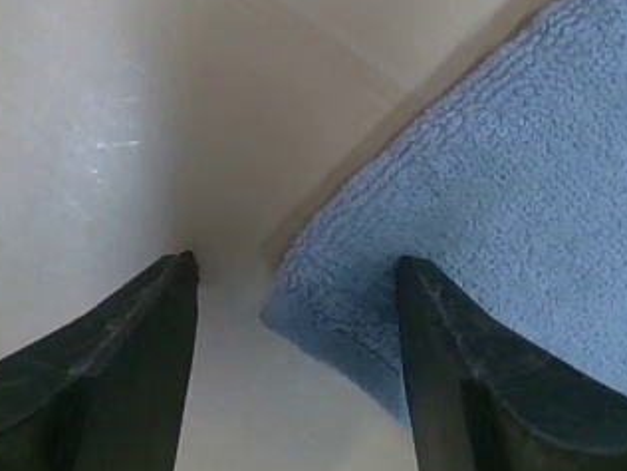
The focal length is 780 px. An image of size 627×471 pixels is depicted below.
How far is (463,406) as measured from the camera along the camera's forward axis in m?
0.08

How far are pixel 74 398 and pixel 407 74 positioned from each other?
0.08 meters

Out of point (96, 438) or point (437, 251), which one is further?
point (437, 251)

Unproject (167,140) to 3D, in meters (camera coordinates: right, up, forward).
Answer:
(-0.027, 0.018, 0.144)

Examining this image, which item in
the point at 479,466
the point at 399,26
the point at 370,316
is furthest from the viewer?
the point at 370,316

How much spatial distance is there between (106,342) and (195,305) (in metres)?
0.05

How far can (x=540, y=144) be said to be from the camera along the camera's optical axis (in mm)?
144

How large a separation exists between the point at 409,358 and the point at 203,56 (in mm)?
65

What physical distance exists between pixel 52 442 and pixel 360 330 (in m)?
0.09

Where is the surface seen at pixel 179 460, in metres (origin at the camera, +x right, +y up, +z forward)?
(-0.029, -0.049, 0.175)

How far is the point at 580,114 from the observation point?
0.14m

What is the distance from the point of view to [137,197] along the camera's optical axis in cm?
14.9

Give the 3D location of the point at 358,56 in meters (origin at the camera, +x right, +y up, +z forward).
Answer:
(0.008, 0.032, 0.137)

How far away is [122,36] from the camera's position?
5.38 inches

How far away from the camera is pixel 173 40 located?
13.7 cm

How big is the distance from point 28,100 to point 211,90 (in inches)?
1.33

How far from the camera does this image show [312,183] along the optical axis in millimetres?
148

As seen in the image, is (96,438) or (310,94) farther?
(310,94)

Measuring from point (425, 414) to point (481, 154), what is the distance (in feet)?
0.17

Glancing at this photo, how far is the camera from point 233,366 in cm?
16.5

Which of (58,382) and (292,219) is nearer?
(58,382)

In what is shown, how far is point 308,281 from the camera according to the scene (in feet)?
0.51

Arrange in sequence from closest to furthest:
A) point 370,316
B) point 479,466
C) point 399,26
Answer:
1. point 479,466
2. point 399,26
3. point 370,316
